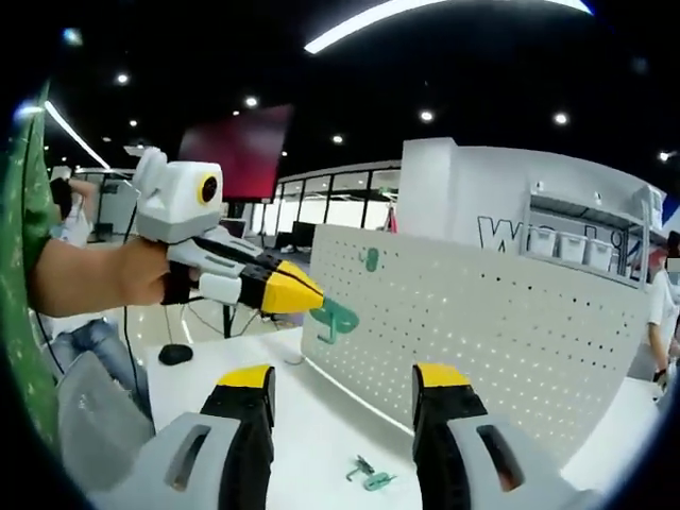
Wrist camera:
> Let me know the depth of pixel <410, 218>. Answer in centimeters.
It's roughly 268.3 cm from the lens.
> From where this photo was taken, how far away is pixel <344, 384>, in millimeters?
It's about 472 mm away.
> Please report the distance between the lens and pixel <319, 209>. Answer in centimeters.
The camera is 503.3 cm from pixel <319, 209>.
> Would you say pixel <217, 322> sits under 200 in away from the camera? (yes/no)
yes
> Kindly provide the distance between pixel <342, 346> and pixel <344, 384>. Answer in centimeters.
My estimate is 9.6 cm.
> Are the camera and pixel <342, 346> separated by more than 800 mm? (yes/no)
no
